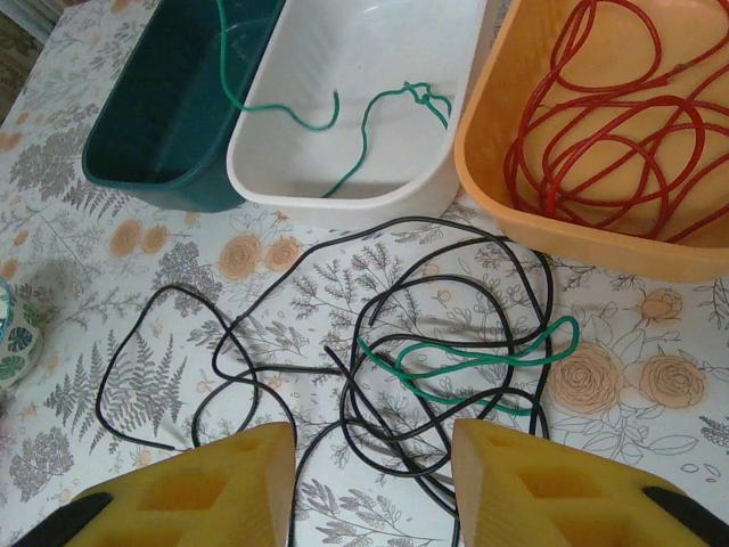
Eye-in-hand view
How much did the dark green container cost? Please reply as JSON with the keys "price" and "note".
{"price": null, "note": "The photo can't show what the container cost."}
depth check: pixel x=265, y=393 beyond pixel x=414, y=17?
no
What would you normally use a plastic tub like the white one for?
It is normally used for holding and sorting small items.
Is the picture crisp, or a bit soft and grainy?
A bit soft and grainy
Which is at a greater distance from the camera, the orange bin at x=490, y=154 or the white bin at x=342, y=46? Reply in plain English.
The white bin is more distant.
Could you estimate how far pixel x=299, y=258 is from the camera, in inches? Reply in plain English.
About 13.2 inches.
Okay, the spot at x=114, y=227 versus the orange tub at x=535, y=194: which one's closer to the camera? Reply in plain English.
That's the orange tub.
